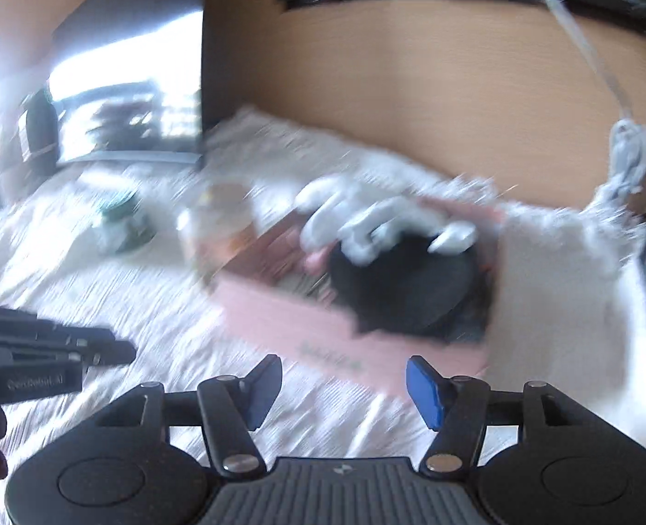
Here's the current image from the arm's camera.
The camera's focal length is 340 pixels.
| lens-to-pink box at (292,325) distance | 217 millimetres. |
